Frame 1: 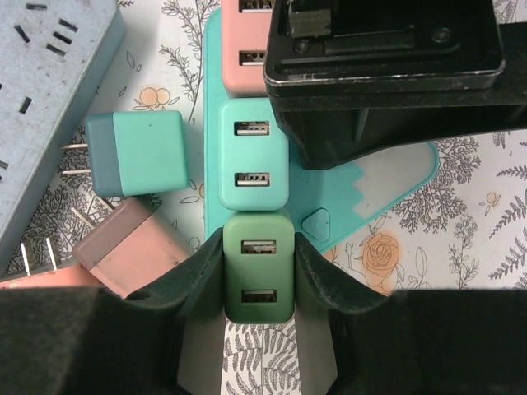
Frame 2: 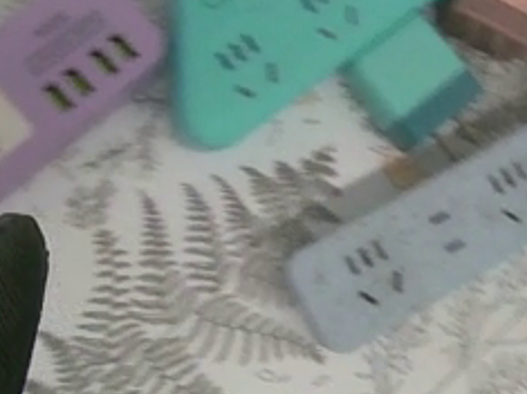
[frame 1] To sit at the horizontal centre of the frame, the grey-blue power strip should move right.
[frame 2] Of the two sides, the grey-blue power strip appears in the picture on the right.
